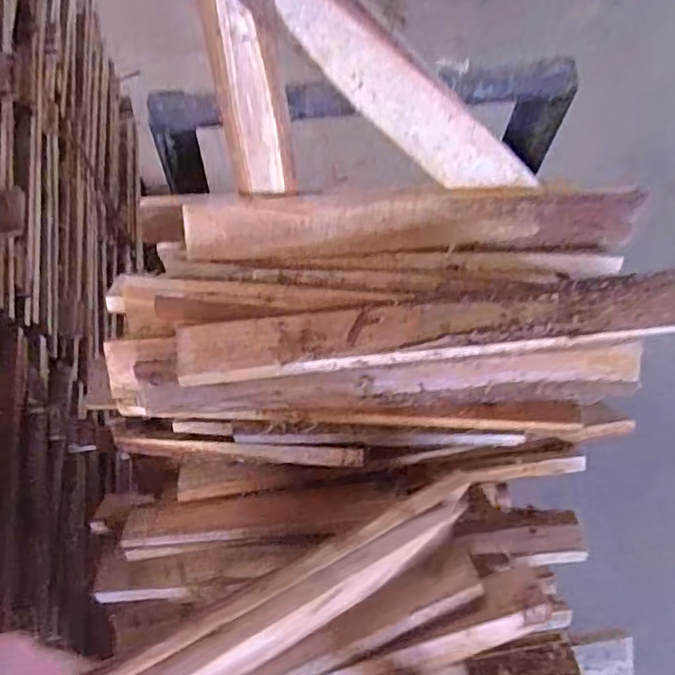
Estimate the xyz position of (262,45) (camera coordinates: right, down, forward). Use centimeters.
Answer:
(-6.9, -25.1, 58.5)

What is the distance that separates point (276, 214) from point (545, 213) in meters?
0.289

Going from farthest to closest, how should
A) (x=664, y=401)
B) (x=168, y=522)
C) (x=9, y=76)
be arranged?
1. (x=664, y=401)
2. (x=9, y=76)
3. (x=168, y=522)

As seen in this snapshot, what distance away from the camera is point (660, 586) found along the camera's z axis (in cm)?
164.3

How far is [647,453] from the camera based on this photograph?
1.772 metres

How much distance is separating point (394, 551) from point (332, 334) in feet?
0.695

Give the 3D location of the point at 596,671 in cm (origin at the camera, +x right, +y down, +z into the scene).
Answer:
(30.7, 40.0, 71.9)

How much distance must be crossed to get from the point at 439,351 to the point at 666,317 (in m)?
0.210

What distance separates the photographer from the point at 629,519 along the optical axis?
170.4 cm

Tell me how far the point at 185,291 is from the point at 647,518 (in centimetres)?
155.3

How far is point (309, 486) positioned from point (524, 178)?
0.403 m

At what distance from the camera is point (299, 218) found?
2.194 feet

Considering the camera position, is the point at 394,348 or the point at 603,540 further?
the point at 603,540

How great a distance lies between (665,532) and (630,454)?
8.93 inches

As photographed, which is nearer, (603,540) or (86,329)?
(86,329)

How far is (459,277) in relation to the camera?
0.712 m

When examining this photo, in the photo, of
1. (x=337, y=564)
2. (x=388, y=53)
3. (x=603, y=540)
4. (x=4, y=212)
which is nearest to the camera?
(x=337, y=564)

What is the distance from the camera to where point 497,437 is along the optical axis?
0.656 meters

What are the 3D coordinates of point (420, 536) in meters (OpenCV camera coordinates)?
(0.075, 0.183, 0.553)

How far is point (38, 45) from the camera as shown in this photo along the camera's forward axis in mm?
1122

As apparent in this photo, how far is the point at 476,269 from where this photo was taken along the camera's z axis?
0.738m

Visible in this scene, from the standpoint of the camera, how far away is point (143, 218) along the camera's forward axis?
2.253ft

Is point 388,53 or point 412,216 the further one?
point 412,216
